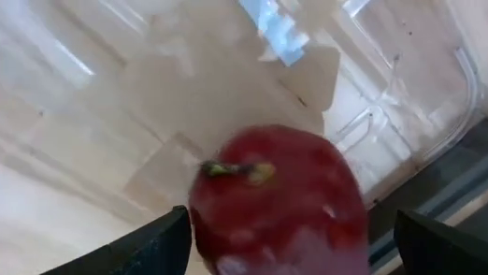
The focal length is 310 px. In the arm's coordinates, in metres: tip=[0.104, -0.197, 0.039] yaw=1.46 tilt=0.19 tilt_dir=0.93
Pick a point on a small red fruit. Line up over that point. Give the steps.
Small red fruit: at (277, 220)
Where the gripper would land: (299, 221)
Error right in the picture ≈ -0.009 m
Error up in the picture ≈ 0.007 m
Picture right, in the arm's axes = (cos(yaw), sin(yaw)) = (cos(1.46), sin(1.46)) = (0.111, 0.994)
Picture up, in the arm's axes = (-sin(yaw), cos(yaw)) = (-0.994, 0.111)
Move = error right × picture right + error up × picture up = -0.009 × (0.111, 0.994) + 0.007 × (-0.994, 0.111) = (-0.008, -0.008) m
New position = tip + move = (0.104, -0.197) + (-0.008, -0.008) = (0.096, -0.205) m
Distance to move = √((-0.008)² + (-0.008)²) = 0.011 m
Lined up already (within 0.02 m)? 0.011 < 0.02, so yes
